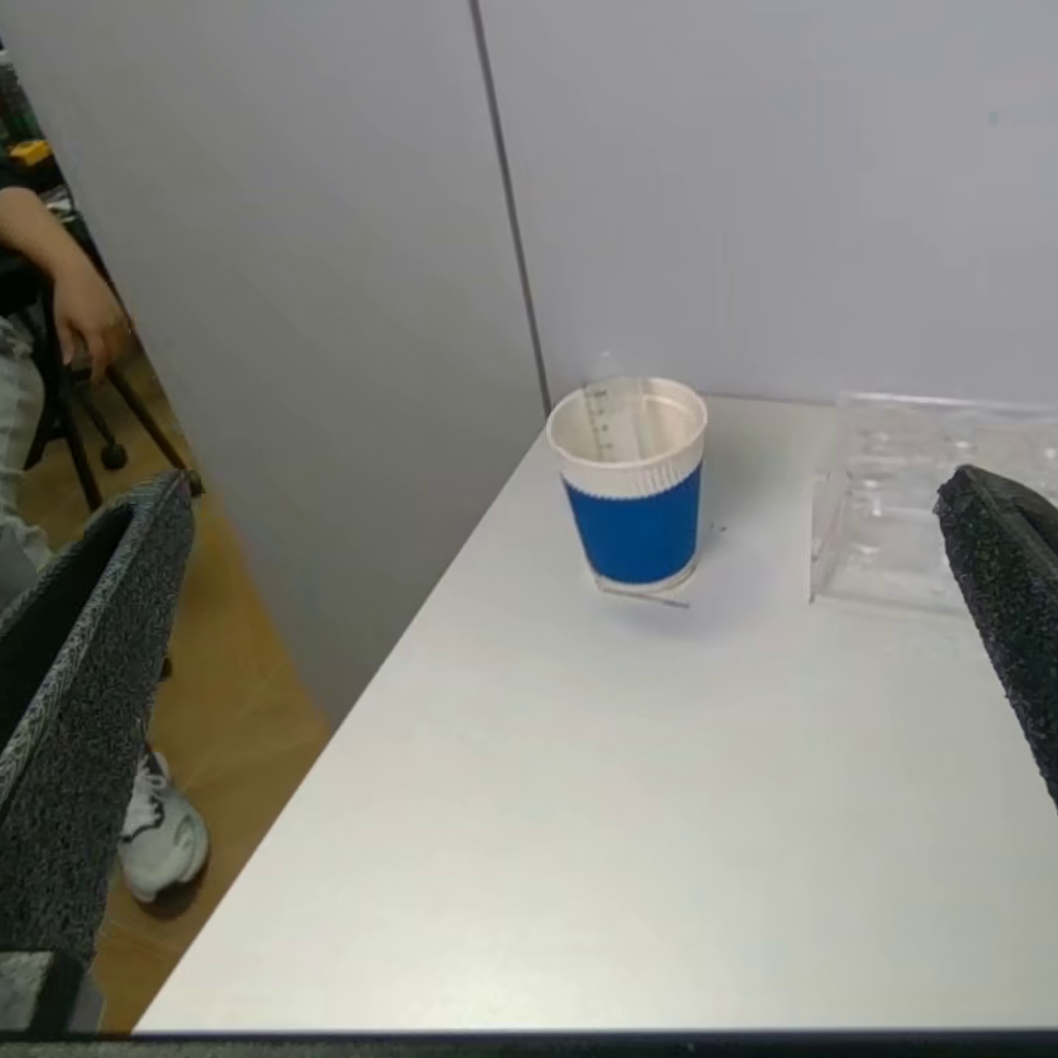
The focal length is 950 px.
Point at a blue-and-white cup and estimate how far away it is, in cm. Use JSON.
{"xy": [634, 497], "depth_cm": 46.1}
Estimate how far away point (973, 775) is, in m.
0.389
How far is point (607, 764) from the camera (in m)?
0.428
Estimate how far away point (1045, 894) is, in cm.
34.5
